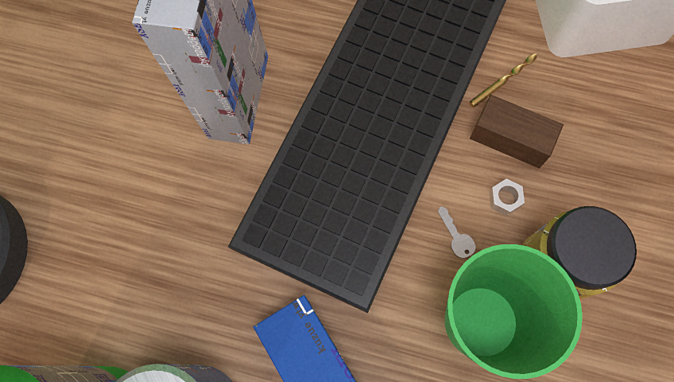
Question: Report the point-to-point distance between the keyboard seen at (366, 144) and the jar seen at (588, 247). Give it in inches.
Answer: 7.9 inches

Question: Is pixel (629, 13) located more distant from the camera compared to the jar seen at (588, 247)? Reply YES or NO.
Answer: YES

Question: 8.8 inches — is the keyboard seen at (366, 144) closer than that to the camera? Reply YES or NO.
Answer: NO

